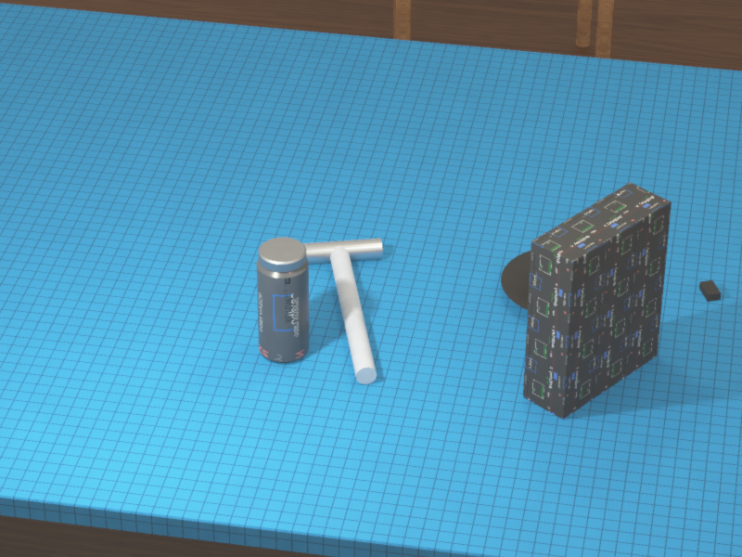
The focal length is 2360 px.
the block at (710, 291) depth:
296 cm
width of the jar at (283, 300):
6 cm
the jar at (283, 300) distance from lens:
278 cm
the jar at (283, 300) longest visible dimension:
15 cm
